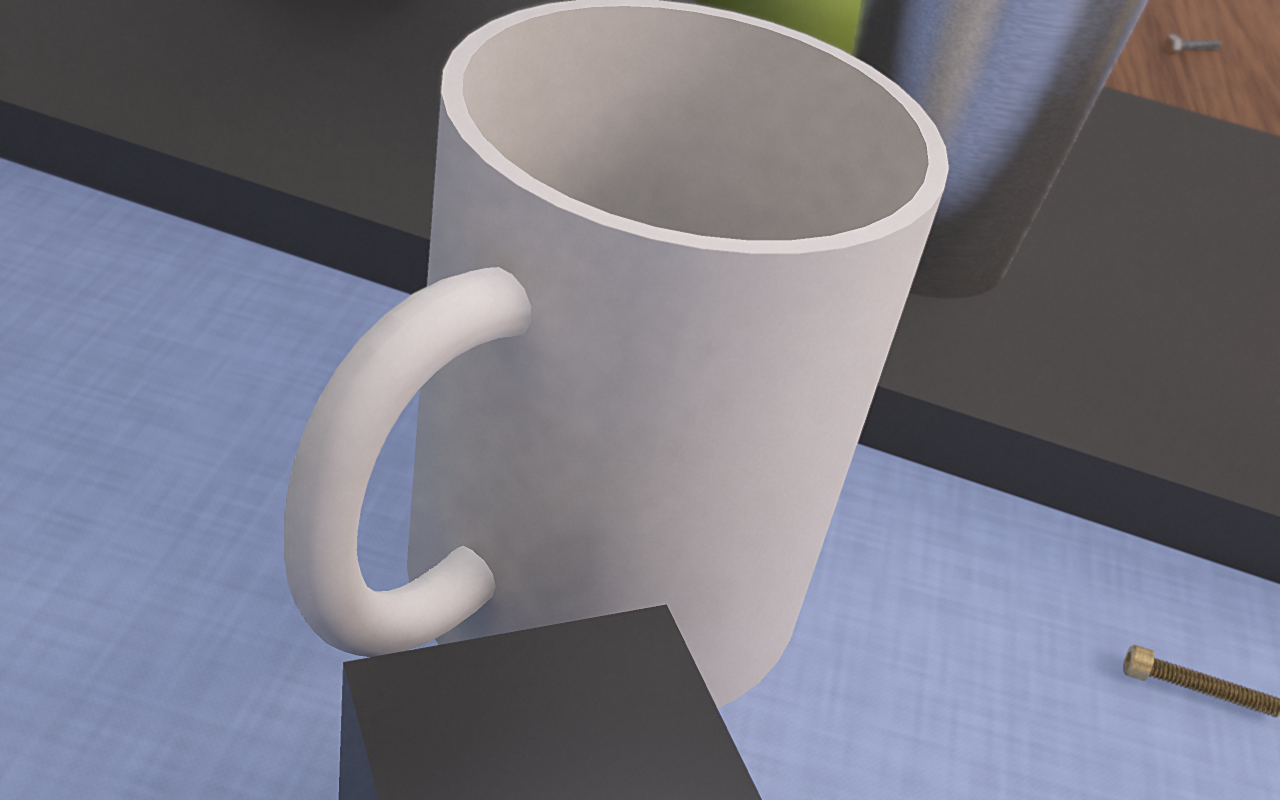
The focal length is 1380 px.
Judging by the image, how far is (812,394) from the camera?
0.199 metres

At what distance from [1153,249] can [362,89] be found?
212 millimetres

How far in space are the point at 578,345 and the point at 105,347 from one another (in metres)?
0.148

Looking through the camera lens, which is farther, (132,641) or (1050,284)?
(1050,284)

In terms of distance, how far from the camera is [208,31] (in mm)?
373

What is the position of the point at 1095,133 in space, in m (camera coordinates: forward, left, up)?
(0.411, -0.136, 0.079)

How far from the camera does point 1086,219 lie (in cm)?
36.9

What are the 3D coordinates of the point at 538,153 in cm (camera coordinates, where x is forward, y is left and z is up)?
(24.0, 1.8, 4.3)

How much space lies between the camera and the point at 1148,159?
404 millimetres

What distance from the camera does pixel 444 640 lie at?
243 millimetres

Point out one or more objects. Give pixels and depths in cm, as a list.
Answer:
- bolt (1189,45): 51.2 cm

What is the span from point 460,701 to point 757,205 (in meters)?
0.114

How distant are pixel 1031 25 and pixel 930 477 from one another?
0.318 feet

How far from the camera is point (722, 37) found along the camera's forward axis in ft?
0.770

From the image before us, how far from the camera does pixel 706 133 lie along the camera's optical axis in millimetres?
246

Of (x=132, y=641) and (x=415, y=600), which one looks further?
(x=132, y=641)

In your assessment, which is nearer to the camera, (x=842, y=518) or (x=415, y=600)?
(x=415, y=600)

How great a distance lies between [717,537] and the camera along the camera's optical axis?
211 millimetres
